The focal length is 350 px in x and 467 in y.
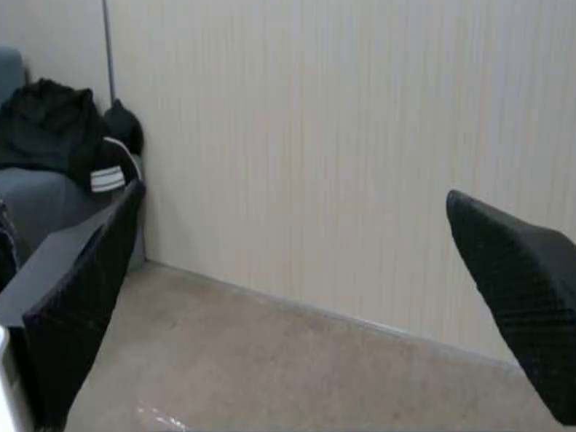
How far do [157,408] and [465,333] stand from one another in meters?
0.648

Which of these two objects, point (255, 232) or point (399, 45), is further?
point (255, 232)

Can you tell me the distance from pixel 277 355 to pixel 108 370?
1.185 feet

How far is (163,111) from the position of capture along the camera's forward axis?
1.037 metres

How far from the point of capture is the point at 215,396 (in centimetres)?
68.9

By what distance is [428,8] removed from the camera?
27.99 inches

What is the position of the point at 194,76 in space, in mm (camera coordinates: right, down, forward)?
(-257, -287, 967)

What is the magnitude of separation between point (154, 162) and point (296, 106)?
49.5 cm

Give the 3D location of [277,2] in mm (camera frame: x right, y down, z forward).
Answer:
(-25, -376, 832)

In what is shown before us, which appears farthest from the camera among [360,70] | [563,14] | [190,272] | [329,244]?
[190,272]

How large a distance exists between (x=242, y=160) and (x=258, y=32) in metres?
0.246

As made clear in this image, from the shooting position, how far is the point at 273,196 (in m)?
0.936

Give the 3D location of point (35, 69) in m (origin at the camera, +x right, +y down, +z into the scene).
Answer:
(-0.920, -0.400, 1.242)

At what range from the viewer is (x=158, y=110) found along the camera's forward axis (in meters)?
1.045

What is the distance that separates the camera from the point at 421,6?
716mm

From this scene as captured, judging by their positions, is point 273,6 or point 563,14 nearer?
point 563,14

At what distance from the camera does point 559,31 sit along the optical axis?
0.638 metres

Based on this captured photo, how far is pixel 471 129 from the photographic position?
2.365 ft

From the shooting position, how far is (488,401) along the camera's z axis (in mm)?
680

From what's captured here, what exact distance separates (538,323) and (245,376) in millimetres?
705

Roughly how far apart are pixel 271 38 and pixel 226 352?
56.1 cm

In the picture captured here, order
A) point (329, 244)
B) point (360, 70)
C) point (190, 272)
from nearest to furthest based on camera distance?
1. point (360, 70)
2. point (329, 244)
3. point (190, 272)

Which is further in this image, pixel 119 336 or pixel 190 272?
pixel 190 272
